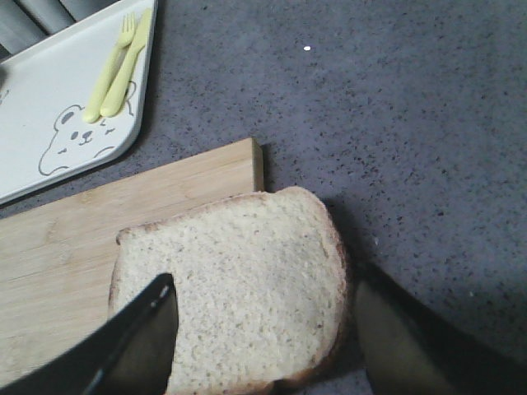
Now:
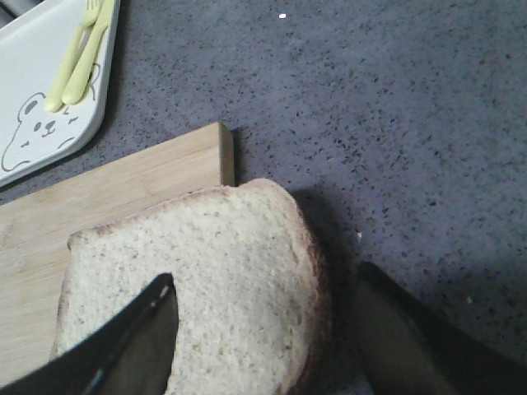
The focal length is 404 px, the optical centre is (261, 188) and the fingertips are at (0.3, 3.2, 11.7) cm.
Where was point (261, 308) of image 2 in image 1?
[296, 293]
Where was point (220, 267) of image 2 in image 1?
[259, 260]
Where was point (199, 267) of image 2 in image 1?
[240, 260]
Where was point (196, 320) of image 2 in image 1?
[238, 303]
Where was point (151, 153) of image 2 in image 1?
[188, 163]
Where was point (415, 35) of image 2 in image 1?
[426, 71]
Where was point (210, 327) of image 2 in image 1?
[251, 309]
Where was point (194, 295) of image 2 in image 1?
[236, 282]
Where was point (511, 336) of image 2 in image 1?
[506, 323]
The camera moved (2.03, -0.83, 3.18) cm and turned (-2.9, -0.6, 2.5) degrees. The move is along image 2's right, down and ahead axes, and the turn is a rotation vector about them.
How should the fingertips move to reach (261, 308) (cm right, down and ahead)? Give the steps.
Same point in image 1: (296, 293)
Lens distortion: small
Without the rotation = (296, 293) rotated by (2.9, 0.6, -2.5) degrees = (304, 270)
Disparity in x = 304 - 261 = 43 px
Pixels from centre = 304 - 261 = 43 px
Depth = (focal length * move right - pixels from centre * move ahead) / disparity = (404 * 2.03 - 43 * 3.18) / 43 = (820.12 - 136.74) / 43 = 683.38 / 43 = 15.9 cm
Right of the camera = (x - centre x) * depth / focal length = (261 - 261) * 15.9 / 404 = 0.0 cm
Down from the camera = (y - centre y) * depth / focal length = (308 - 188) * 15.9 / 404 = 4.7 cm
From the fingertips = (right, down, depth) - fingertips = (0.0, 4.7, 15.9) - (0.3, 3.2, 11.7) = (-0.3, 1.5, 4.2) cm
Between the fingers? no
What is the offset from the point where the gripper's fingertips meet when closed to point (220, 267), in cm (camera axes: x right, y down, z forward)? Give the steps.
Same point in image 1: (259, 260)
Lens distortion: small
Without the rotation = (259, 260) rotated by (2.9, 0.6, -2.5) degrees = (266, 239)
Disparity in x = 266 - 220 = 46 px
Pixels from centre = 266 - 261 = 5 px
Depth = (focal length * move right - pixels from centre * move ahead) / disparity = (404 * 2.03 - 5 * 3.18) / 46 = (820.12 - 15.9) / 46 = 804.22 / 46 = 17.5 cm
Right of the camera = (x - centre x) * depth / focal length = (220 - 261) * 17.5 / 404 = -1.8 cm
Down from the camera = (y - centre y) * depth / focal length = (267 - 188) * 17.5 / 404 = 3.4 cm
From the fingertips = (right, down, depth) - fingertips = (-1.8, 3.4, 17.5) - (0.3, 3.2, 11.7) = (-2.1, 0.2, 5.8) cm
Between the fingers? no
